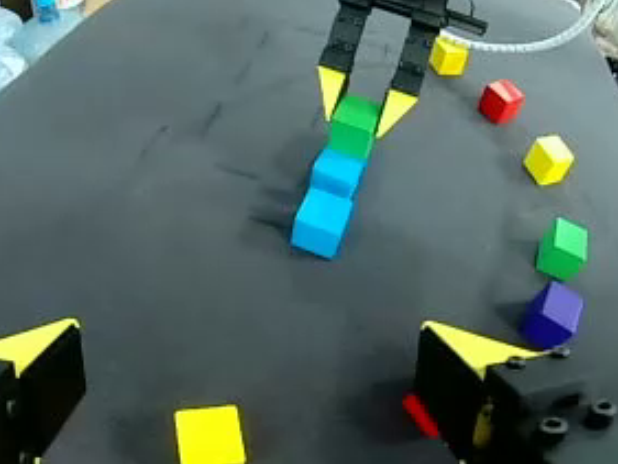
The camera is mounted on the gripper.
Prompt: How far off is the yellow cube located at (210, 436) from whoever took this picture? Round it. Reply in plain English.
Response: It's roughly 0.20 metres from the lens.

Prompt: So how far away from us is the spot at (368, 273) in this picture? Round it. Reply in plain English.
Response: It's 0.31 metres away.

Prompt: What is the Euclidean distance between the yellow cube located at (210, 436) and the spot at (124, 273)? Round it. Reply in plain English.
Response: The distance is about 0.13 metres.

Prompt: Quick sanity check: the spot at (124, 273) more than 0.6 metres out from the camera?
Response: No.

Prompt: How far away does the spot at (423, 183) sit from the point where this was shot? Round it. Reply in plain English.
Response: Around 0.36 metres.

Prompt: Is the camera closer to the spot at (251, 330) than to the spot at (262, 225)?
Response: Yes.

Prompt: How far off is the spot at (612, 381) from whoever took this picture? Round it. Reply in plain English.
Response: I'd say 0.27 metres.

